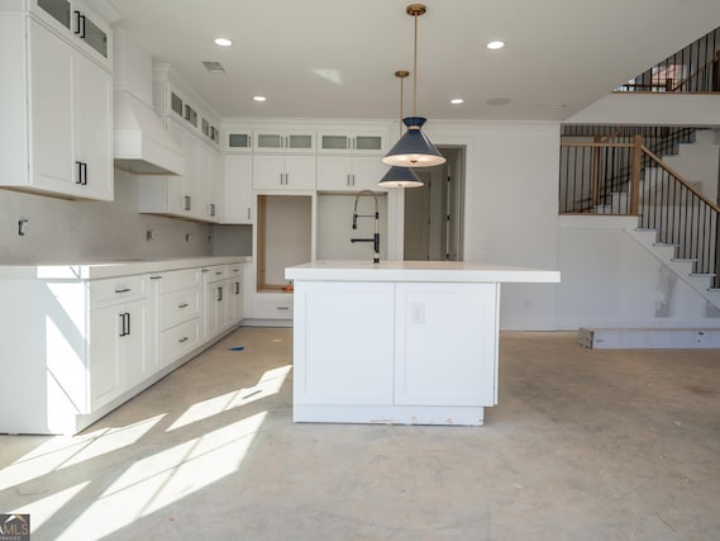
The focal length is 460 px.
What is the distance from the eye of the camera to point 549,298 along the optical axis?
6.10 m

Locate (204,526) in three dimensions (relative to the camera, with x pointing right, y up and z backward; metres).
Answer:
(-0.58, -0.95, -1.69)

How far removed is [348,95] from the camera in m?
4.99

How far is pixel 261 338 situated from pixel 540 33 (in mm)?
4062

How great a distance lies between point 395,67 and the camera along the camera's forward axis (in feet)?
13.8

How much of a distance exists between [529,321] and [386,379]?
4.00 m

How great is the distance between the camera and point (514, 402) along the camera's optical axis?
3.21m

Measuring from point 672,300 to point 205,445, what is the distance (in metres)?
6.19

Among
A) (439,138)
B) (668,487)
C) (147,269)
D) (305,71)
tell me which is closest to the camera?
(668,487)

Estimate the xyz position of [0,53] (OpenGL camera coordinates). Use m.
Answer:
(-1.95, 1.17, -2.45)

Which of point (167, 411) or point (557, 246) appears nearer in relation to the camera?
point (167, 411)

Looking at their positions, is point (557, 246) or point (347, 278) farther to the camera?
point (557, 246)

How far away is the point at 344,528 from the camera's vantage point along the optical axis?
1690 mm

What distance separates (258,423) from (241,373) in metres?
1.20

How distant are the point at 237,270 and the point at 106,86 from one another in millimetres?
2798

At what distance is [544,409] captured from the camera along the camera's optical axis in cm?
306

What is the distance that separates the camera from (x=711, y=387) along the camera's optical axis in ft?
12.1

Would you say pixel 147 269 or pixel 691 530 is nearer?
pixel 691 530

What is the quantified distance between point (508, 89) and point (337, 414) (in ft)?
12.5

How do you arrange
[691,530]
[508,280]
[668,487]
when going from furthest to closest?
[508,280] > [668,487] > [691,530]

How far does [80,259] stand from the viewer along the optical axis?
3.38m

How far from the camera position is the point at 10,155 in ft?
8.10

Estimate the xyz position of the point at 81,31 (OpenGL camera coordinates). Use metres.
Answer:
(-1.81, 1.56, -2.95)
